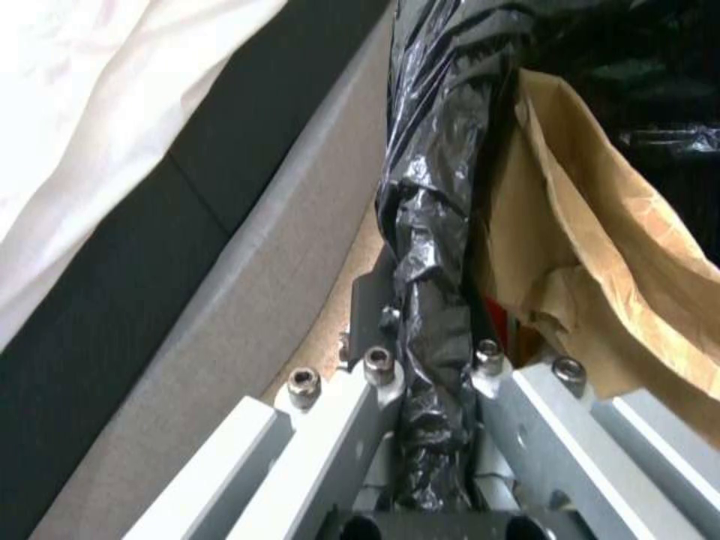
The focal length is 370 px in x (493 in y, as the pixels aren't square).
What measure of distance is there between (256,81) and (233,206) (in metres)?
0.120

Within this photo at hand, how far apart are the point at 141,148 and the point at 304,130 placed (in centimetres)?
22.1

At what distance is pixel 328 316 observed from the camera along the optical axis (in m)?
0.605

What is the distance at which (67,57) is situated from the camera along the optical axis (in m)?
0.288

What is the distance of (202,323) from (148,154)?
16.6 cm

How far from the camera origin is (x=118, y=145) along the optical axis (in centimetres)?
34.3

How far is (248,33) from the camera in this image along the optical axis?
0.421 meters

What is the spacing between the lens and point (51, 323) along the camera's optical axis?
1.162 feet

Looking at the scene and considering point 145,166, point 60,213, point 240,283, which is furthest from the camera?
point 240,283

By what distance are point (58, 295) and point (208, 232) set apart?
15.6cm

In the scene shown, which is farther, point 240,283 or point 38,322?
point 240,283

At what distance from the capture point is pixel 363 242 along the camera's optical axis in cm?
65.2

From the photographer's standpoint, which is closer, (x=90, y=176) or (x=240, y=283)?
(x=90, y=176)

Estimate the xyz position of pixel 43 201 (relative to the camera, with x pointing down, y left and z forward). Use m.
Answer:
(-0.044, 0.263, 0.300)

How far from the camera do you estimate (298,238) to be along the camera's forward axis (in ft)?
1.718

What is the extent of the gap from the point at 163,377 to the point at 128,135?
224 mm

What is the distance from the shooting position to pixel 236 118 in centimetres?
44.1

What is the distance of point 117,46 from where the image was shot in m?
0.317

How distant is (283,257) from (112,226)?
0.671 feet

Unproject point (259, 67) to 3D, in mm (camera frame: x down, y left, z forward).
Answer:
(-189, 122, 448)

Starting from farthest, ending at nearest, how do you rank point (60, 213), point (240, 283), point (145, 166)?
1. point (240, 283)
2. point (145, 166)
3. point (60, 213)

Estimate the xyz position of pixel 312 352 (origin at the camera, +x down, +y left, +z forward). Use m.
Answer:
(0.096, 0.075, 0.587)
